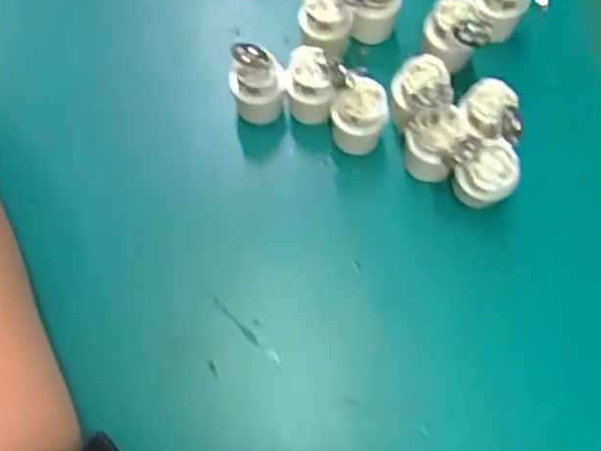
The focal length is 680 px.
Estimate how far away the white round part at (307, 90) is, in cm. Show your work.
Opposite edges: (309, 46), (309, 125)
Actual size ~ 3.2 cm
Apparent size = 125 - 46 = 79 px
Distance = focal length * actual size / apparent size = 680 * 3.2 / 79 = 27.5 cm
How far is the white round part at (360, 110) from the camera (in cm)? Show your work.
Opposite edges: (359, 75), (359, 156)
Actual size ~ 3.2 cm
Apparent size = 156 - 75 = 81 px
Distance = focal length * actual size / apparent size = 680 * 3.2 / 81 = 26.9 cm
